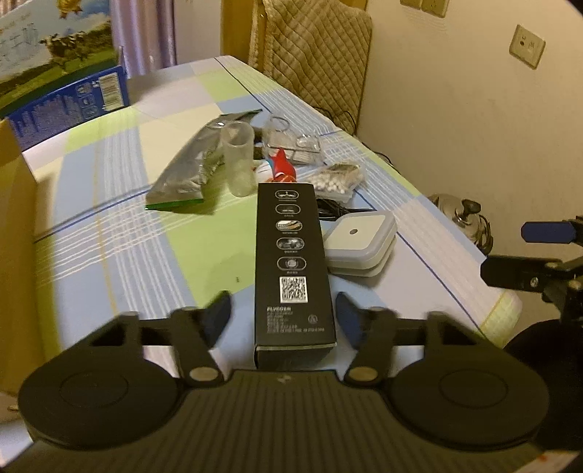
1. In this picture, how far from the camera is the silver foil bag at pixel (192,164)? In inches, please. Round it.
Approximately 10 inches
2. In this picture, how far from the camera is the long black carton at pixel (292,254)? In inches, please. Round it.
Approximately 6 inches
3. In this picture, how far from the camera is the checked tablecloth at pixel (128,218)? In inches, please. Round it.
Approximately 11 inches
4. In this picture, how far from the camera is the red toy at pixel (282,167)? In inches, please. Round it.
Approximately 11 inches
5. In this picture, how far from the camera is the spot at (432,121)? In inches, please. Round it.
Approximately 27 inches
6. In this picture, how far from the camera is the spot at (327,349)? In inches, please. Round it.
Approximately 5 inches
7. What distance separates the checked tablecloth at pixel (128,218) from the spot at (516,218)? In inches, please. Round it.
Approximately 34 inches
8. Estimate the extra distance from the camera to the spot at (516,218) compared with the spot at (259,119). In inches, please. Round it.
Approximately 5 inches
